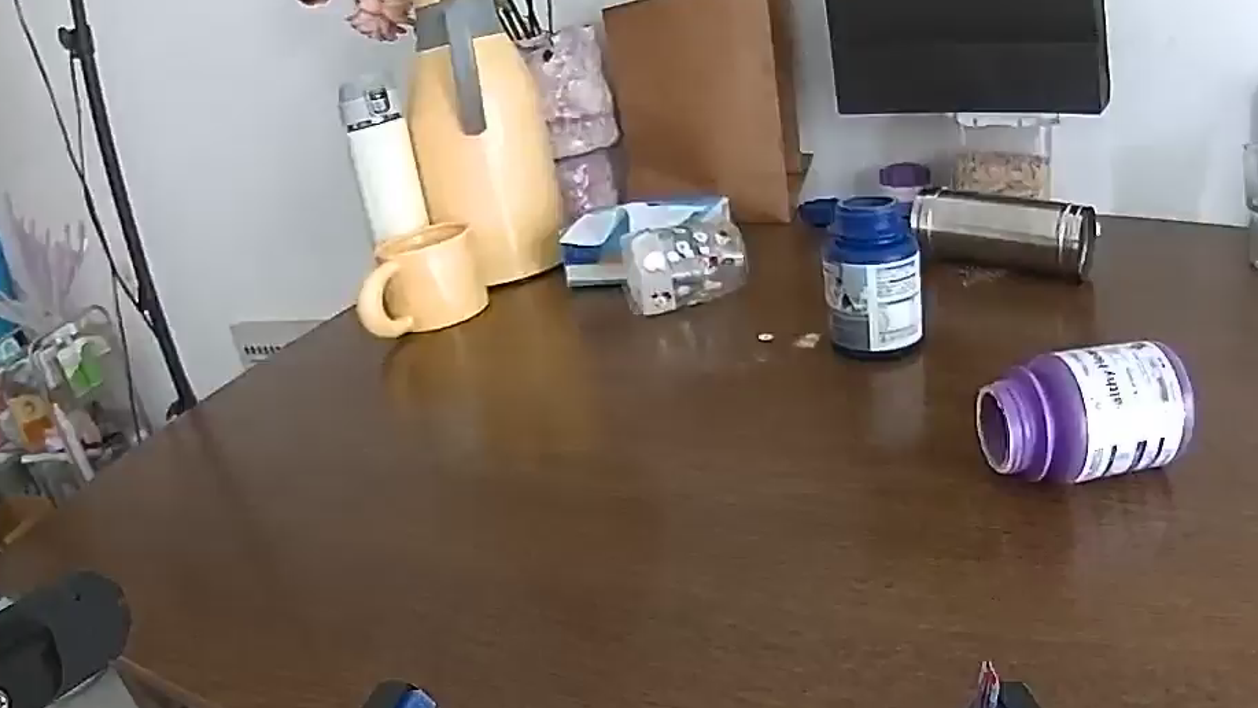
[request] Which way must the camera pan, left or right, for the upright blue bottle at (x=874, y=294) to arrive at the middle of the frame?
[reply] right
[request] Which side of centre, left or right, is the only one the purple container at (x=1089, y=413) is present in?
[reply] right
